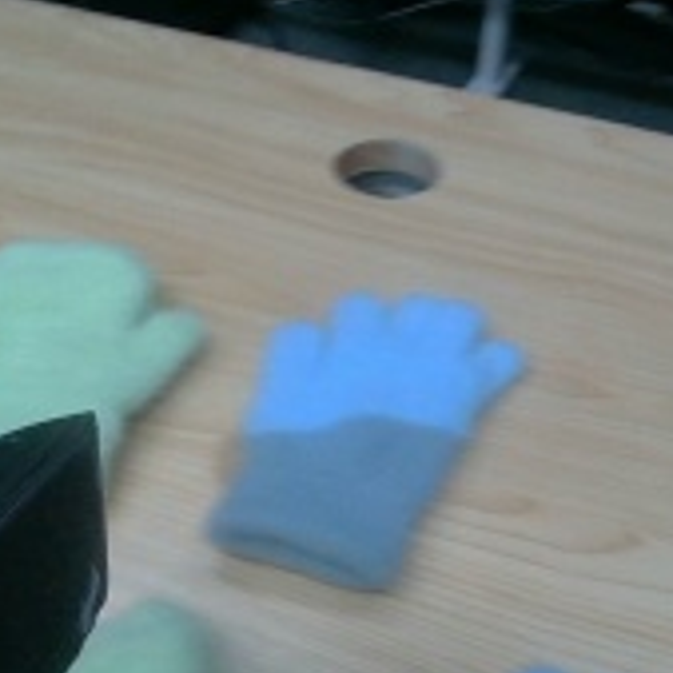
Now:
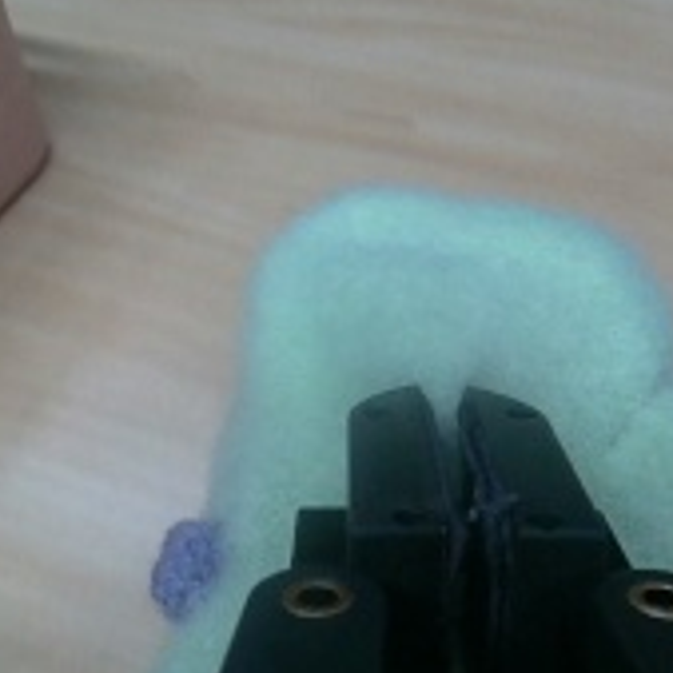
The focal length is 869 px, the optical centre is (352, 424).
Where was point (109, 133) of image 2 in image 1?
out of view
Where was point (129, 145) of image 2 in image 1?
out of view
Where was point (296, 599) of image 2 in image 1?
on the gripper
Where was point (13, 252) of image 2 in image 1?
out of view
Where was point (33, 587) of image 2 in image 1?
out of view
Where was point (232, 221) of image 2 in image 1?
out of view
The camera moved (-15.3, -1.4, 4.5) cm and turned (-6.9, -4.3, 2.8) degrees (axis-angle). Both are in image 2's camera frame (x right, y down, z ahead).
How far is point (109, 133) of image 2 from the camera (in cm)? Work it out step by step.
Match in image 1: out of view, so can't triangulate
Depth ≈ 33.3 cm
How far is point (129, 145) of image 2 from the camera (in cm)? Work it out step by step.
Match in image 1: out of view, so can't triangulate
Depth ≈ 32.8 cm
